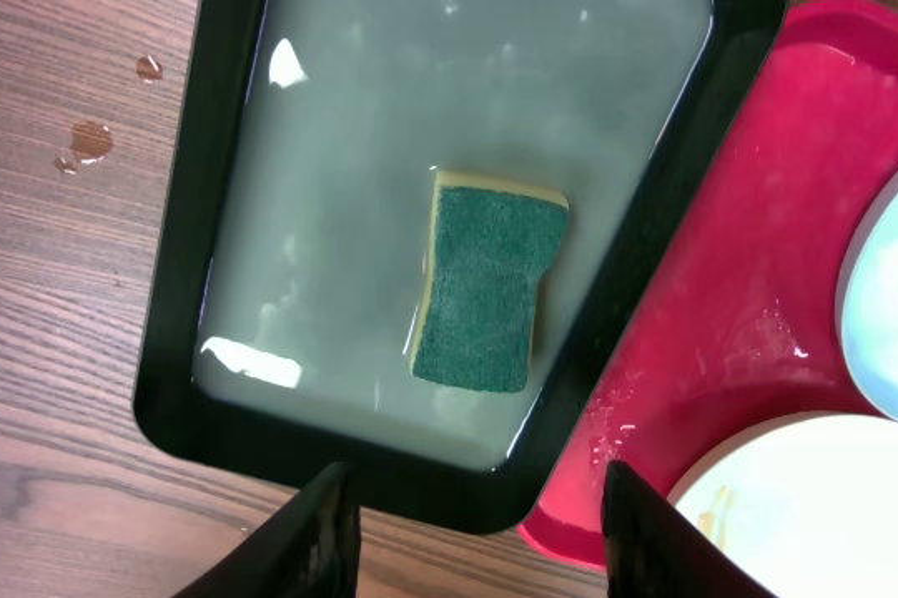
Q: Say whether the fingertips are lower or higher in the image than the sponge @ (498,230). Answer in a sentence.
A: The fingertips are lower in the image.
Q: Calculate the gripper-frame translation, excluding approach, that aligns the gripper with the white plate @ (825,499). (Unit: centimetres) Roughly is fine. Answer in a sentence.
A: Adjust 20 cm to the right and 16 cm down.
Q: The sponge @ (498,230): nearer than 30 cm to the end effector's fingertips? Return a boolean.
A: True
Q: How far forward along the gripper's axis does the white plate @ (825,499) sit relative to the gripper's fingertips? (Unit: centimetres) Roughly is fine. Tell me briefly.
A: Estimated 15 cm.
